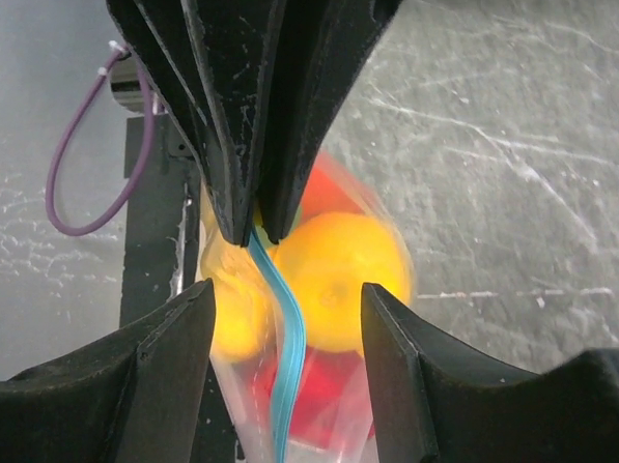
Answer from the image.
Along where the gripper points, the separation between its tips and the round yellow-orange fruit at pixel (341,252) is 6.0 cm.
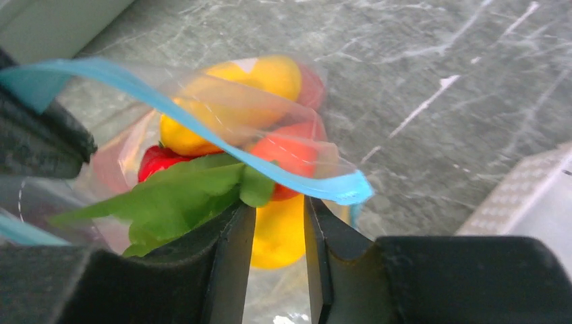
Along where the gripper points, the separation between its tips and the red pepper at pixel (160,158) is 4.4 cm.
